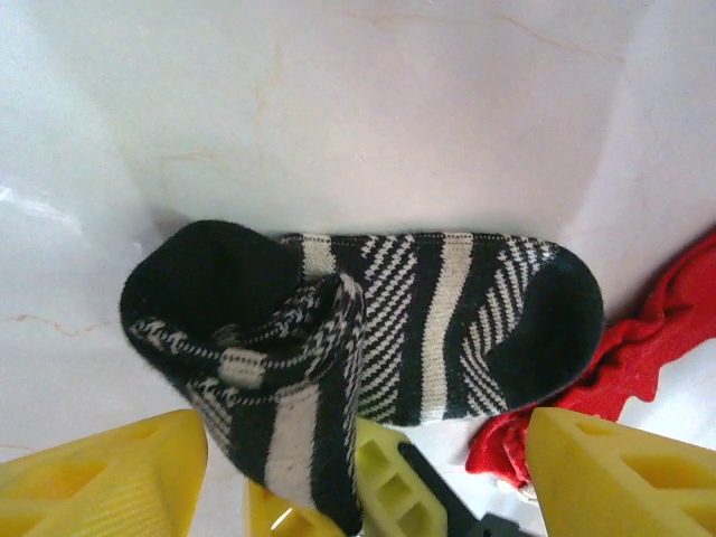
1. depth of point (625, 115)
about 16.0 cm
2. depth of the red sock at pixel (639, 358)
about 21.6 cm
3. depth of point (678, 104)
about 16.6 cm
